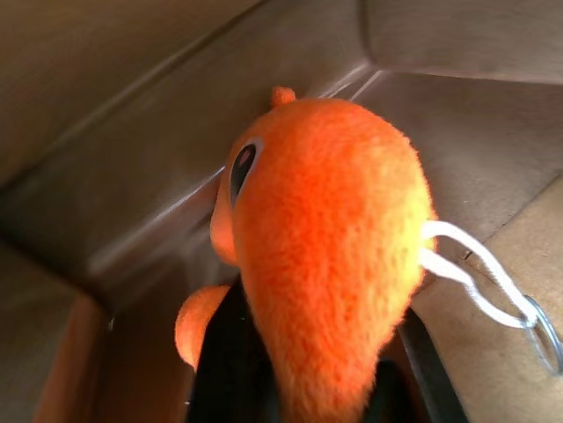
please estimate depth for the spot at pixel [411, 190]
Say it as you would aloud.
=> Six centimetres
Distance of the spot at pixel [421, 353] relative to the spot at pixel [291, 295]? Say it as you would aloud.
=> Three centimetres
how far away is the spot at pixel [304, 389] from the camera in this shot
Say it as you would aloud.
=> Five centimetres
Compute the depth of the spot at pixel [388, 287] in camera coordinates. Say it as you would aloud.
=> Six centimetres
